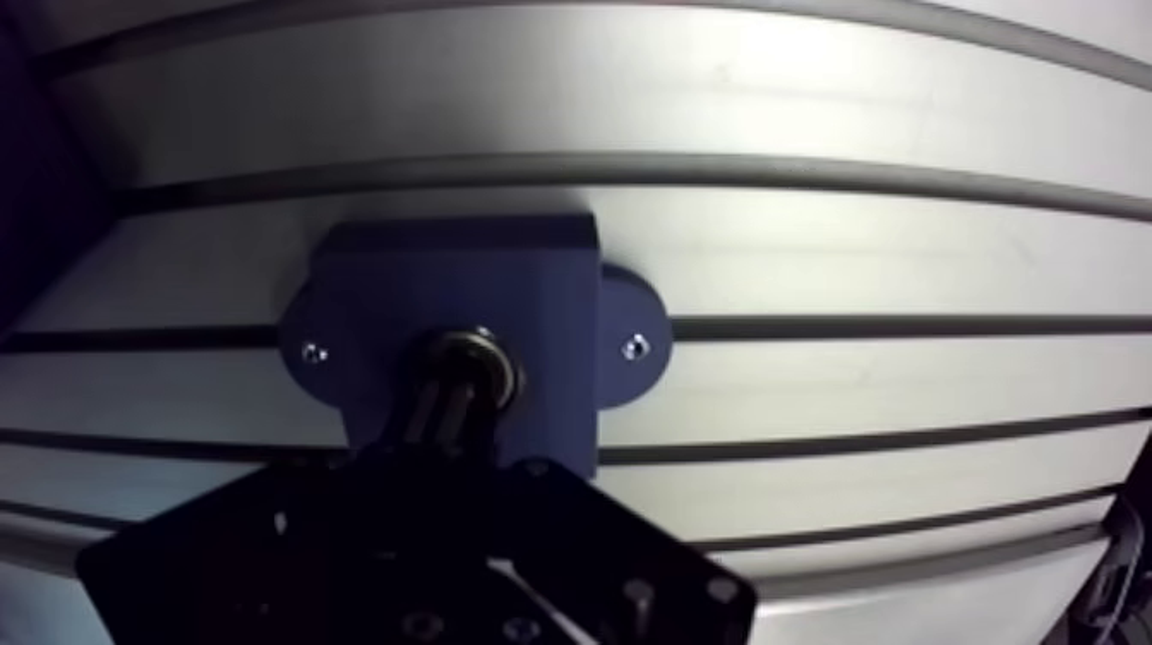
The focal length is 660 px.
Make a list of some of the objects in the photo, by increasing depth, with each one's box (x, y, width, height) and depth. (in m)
1. silver screw: [706, 576, 33, 28]; 0.096 m
2. metal ring: [434, 328, 87, 82]; 0.171 m
3. silver screw: [302, 341, 27, 24]; 0.191 m
4. silver screw: [621, 333, 30, 29]; 0.192 m

